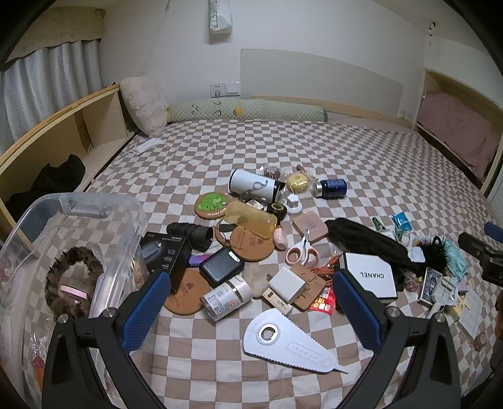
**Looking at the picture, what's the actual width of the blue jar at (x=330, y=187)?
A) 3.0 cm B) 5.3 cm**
B)

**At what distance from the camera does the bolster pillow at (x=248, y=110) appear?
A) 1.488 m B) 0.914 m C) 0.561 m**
B)

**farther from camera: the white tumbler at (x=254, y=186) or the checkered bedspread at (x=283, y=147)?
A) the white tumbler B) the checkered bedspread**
B)

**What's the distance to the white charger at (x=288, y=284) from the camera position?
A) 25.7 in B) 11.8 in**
B)

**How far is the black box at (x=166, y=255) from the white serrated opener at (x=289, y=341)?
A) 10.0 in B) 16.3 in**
A)

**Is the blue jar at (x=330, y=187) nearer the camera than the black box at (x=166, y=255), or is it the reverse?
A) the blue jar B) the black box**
B)

